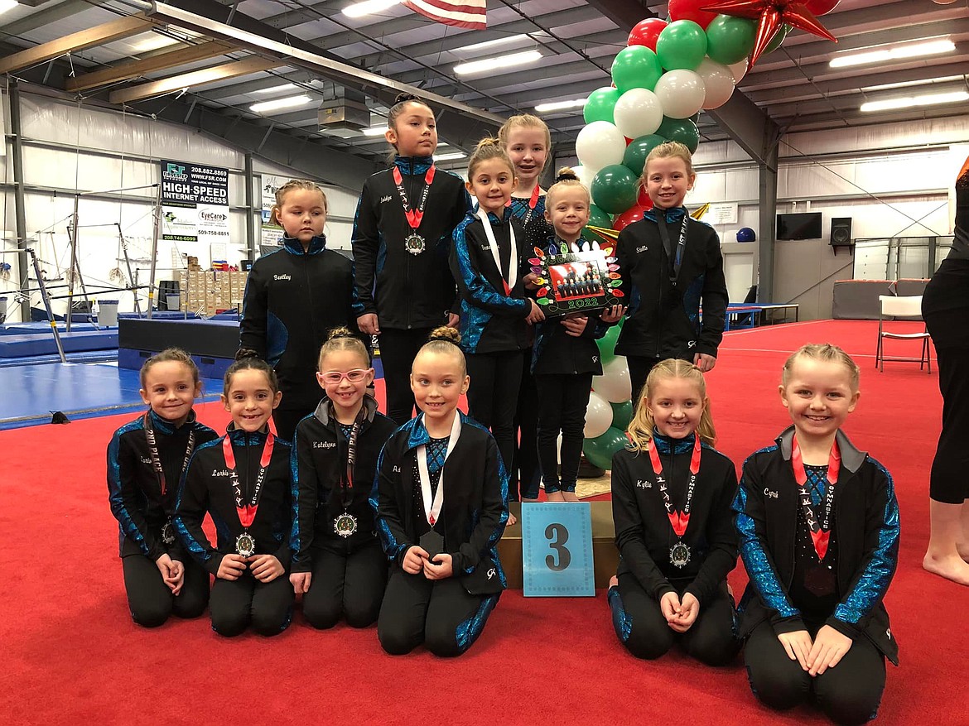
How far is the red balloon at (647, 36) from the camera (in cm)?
376.8
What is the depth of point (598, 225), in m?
3.316
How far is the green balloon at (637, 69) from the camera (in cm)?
347.7
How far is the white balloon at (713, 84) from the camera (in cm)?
346.3
